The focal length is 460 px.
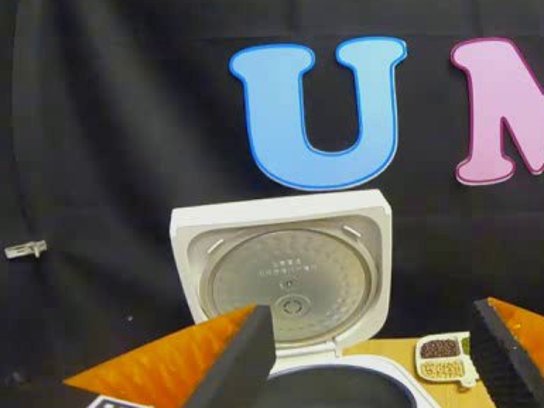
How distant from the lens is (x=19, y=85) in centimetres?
84.5

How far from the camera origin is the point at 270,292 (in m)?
0.519

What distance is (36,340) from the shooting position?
87.6cm

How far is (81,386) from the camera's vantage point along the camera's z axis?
102 mm

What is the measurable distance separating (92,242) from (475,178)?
0.808 meters

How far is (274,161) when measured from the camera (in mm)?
847

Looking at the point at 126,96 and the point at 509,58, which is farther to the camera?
the point at 126,96

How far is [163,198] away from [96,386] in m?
0.834

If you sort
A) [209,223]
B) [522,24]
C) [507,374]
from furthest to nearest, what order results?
1. [522,24]
2. [209,223]
3. [507,374]

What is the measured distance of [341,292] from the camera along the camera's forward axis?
1.733 feet

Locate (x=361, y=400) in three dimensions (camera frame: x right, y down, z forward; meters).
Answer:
(0.097, 0.293, 0.527)

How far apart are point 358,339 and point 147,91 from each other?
2.116ft

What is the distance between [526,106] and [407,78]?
23.2 centimetres

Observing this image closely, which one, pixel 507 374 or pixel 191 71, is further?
pixel 191 71

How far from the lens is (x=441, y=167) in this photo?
78.2 cm

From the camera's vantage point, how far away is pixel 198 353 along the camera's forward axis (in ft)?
0.422

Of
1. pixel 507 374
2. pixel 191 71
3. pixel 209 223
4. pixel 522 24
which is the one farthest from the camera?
pixel 191 71

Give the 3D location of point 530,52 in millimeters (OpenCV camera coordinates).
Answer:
(468, -297, 676)

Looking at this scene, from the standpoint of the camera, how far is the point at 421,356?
2.366 ft

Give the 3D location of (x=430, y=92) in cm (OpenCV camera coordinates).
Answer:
(28.3, -22.3, 74.7)

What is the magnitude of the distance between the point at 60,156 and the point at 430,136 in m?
0.764

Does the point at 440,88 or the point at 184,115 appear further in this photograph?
the point at 184,115

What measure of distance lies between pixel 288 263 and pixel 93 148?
602mm
